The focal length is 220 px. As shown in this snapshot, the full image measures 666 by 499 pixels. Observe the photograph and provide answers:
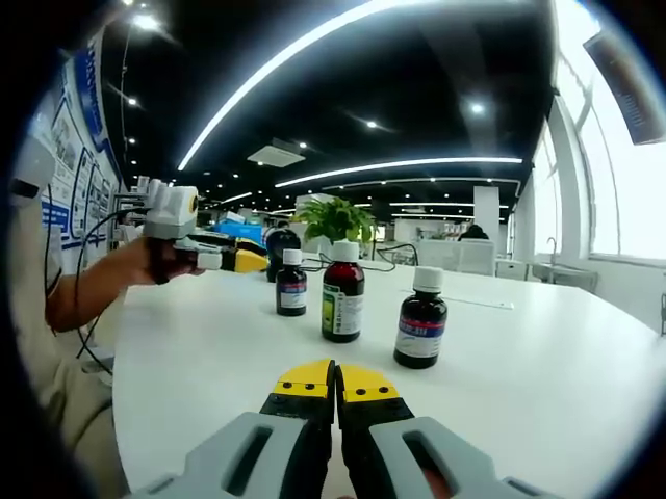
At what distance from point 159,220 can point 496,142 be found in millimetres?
4122

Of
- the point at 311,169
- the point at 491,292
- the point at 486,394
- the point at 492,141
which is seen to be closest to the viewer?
the point at 486,394

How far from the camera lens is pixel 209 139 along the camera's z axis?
10.815 ft

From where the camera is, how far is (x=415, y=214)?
5.149m

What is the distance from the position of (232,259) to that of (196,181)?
21.481 feet

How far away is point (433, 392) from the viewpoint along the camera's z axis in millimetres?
147

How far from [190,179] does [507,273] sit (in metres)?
7.315

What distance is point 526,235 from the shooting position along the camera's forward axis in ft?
11.731

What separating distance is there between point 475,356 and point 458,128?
3.559 metres

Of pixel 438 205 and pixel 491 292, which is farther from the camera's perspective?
pixel 438 205

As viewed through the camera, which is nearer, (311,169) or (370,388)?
(370,388)

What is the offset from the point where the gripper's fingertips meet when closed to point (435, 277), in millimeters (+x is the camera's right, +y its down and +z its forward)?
(72, -37, 59)

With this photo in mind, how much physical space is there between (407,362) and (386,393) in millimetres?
135

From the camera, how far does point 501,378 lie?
0.147 meters

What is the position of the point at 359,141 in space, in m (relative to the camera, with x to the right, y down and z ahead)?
(0.284, -2.034, 3.520)

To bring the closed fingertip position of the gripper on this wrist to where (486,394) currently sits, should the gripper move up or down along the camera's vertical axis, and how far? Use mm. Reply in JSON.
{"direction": "down", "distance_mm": 62}

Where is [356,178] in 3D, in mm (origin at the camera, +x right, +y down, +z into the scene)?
(310, -1882, 5051)

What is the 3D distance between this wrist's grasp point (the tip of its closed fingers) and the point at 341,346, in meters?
0.116

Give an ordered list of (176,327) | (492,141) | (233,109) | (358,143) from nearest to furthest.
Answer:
(176,327) → (233,109) → (492,141) → (358,143)

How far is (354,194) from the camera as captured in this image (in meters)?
5.424

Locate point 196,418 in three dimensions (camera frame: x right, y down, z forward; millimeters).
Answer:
(-100, 110, 92)

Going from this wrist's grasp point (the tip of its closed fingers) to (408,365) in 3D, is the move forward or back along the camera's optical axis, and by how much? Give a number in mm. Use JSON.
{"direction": "forward", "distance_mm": 62}

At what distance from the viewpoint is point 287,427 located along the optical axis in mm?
51

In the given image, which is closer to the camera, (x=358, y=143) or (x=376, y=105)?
(x=376, y=105)

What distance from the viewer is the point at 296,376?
85 millimetres

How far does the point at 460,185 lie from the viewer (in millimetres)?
4604

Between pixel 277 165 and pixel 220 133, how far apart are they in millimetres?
1520
